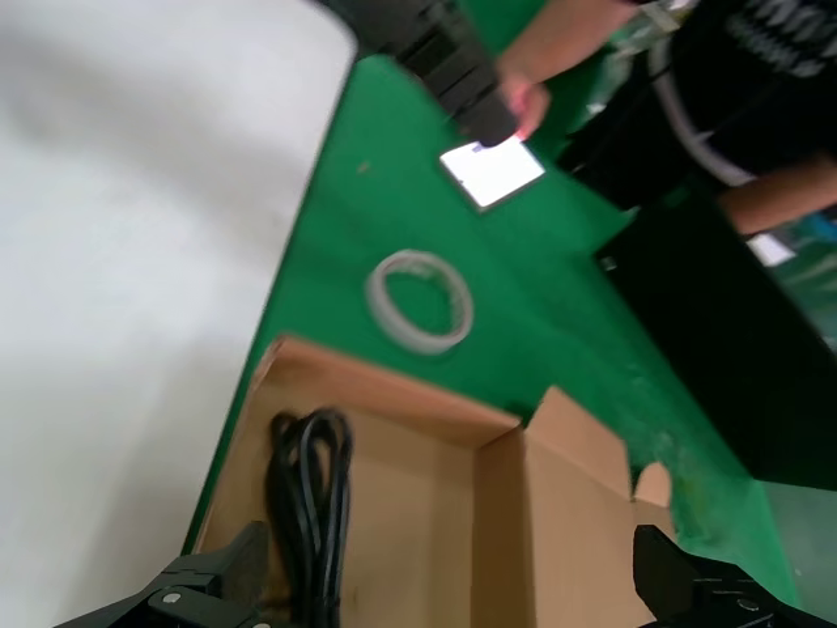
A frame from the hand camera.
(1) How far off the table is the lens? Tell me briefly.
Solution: The camera is at 30.1 centimetres.
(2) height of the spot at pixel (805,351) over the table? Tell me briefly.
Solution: Its height is 15.0 centimetres.
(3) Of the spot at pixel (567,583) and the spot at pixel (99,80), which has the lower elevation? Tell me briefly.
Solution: It's the spot at pixel (99,80).
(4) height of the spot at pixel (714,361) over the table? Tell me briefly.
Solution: It's 5.7 centimetres up.
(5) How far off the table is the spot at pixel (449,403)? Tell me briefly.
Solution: It's 4.5 centimetres up.
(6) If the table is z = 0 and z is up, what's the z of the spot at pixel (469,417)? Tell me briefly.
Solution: Its height is 3.9 centimetres.
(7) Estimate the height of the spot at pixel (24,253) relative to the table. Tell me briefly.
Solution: It's 0.0 centimetres up.
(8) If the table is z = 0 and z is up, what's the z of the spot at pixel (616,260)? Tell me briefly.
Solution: It's 2.8 centimetres up.
